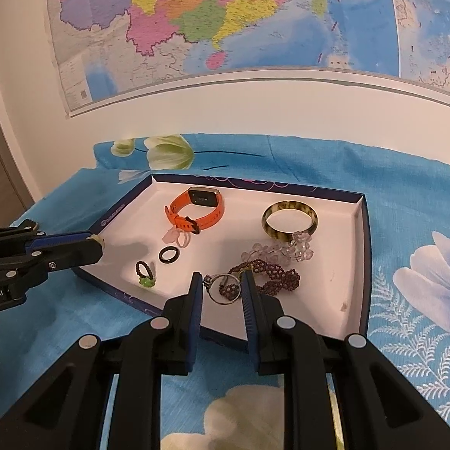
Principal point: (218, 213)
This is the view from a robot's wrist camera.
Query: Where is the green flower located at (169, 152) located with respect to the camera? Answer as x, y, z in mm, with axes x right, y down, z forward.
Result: (-101, -135, 441)
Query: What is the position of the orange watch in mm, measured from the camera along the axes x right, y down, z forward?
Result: (-16, -30, 291)
